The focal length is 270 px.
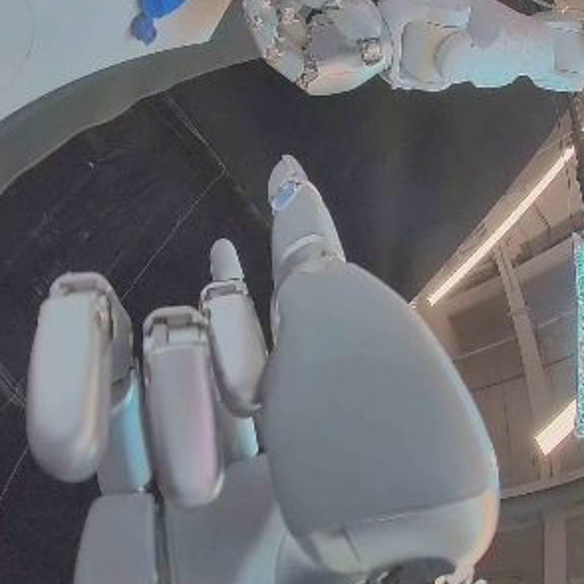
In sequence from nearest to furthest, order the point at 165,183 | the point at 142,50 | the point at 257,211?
the point at 142,50 < the point at 165,183 < the point at 257,211

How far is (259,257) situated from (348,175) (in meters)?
0.442

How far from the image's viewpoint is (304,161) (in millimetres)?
934

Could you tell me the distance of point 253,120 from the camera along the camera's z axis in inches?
33.94

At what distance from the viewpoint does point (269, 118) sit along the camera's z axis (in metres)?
0.854

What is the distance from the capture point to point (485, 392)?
203.5cm

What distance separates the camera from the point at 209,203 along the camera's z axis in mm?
936

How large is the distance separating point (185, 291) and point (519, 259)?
10.363 feet

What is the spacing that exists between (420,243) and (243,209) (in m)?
0.783

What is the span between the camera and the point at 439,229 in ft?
3.501

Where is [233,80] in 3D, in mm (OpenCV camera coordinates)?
(-199, -563, 777)

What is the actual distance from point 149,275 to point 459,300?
2840 mm

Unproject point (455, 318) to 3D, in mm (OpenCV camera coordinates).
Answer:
(1765, 235, 2560)

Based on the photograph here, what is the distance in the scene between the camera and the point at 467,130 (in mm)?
800

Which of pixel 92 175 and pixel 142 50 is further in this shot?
pixel 92 175

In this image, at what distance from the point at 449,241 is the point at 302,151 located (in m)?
0.745

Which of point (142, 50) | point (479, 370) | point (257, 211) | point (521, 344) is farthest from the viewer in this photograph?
point (479, 370)

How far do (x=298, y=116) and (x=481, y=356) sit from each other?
2.505m

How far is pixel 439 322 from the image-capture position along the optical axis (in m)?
2.520

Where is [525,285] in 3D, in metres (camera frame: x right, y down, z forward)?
(2.363, -0.054, 2.091)

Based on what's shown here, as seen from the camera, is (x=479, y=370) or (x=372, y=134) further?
(x=479, y=370)

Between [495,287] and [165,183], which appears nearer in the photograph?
[165,183]

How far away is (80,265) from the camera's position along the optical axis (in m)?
0.577
